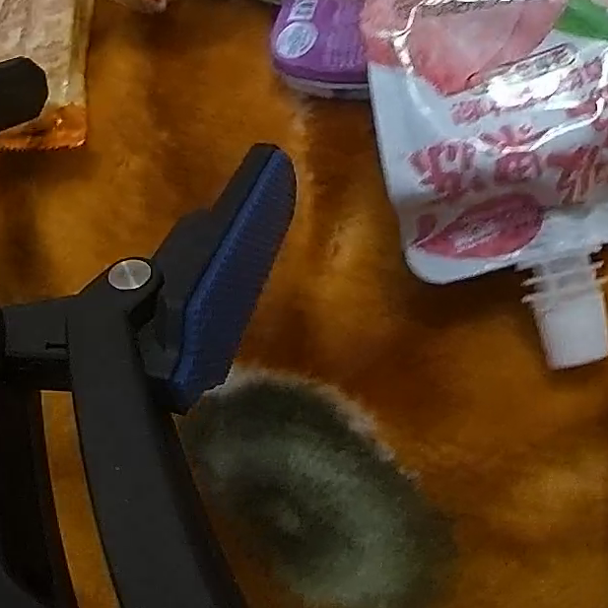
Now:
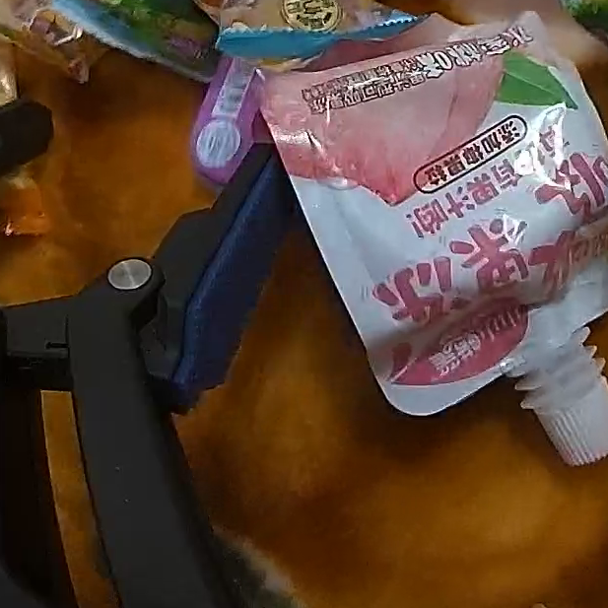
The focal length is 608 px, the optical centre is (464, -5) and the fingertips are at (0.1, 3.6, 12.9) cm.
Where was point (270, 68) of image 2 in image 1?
out of view
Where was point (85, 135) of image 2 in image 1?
[165, 60]
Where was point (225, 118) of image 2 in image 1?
[301, 20]
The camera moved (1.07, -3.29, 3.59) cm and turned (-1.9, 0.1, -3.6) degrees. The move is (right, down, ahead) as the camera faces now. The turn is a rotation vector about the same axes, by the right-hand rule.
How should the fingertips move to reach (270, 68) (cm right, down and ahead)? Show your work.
In image 1: out of view, so can't triangulate
Depth by eye: about 13.7 cm
Right of the camera: about -4.6 cm
Down from the camera: about 1.7 cm
From the fingertips = (right, down, depth) - fingertips = (-4.6, 1.7, 13.7) - (0.1, 3.6, 12.9) = (-4.7, -1.9, 0.8) cm
Between the fingers? maybe
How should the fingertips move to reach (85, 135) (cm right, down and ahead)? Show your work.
In image 1: (165, 60)
Lens distortion: too large to triangulate
Depth by eye: about 15.5 cm
Right of the camera: about -11.5 cm
Down from the camera: about 4.2 cm
From the fingertips = (right, down, depth) - fingertips = (-11.5, 4.2, 15.5) - (0.1, 3.6, 12.9) = (-11.6, 0.6, 2.6) cm
Between the fingers? no
